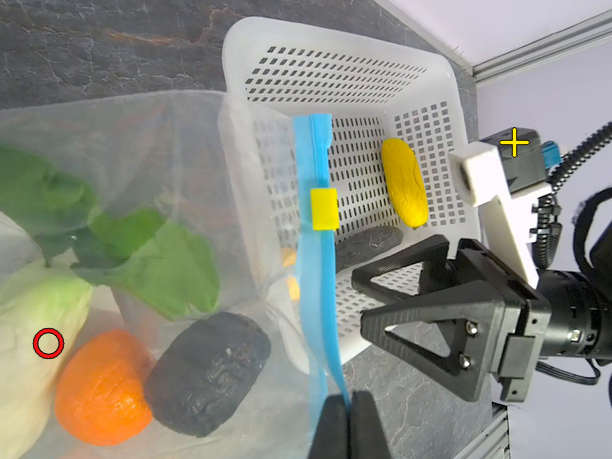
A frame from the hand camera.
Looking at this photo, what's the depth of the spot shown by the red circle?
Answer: Approx. 17.7 cm
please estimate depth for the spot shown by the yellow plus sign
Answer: Approx. 17.7 cm
